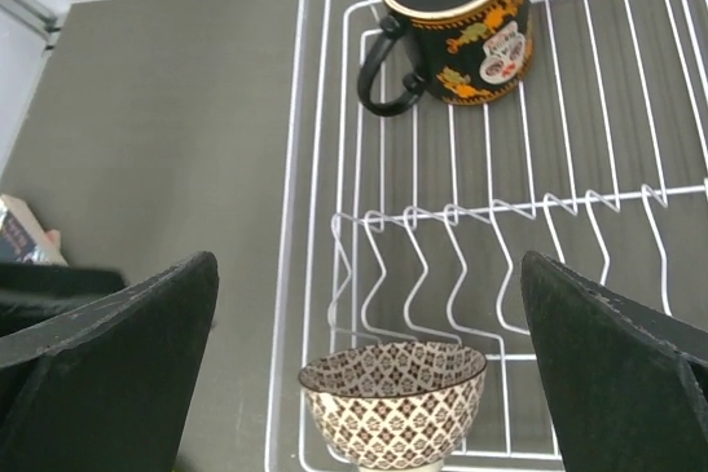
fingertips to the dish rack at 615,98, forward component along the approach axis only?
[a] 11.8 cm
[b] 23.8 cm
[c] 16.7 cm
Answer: [b] 23.8 cm
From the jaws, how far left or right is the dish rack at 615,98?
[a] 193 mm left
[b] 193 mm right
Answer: [b] 193 mm right
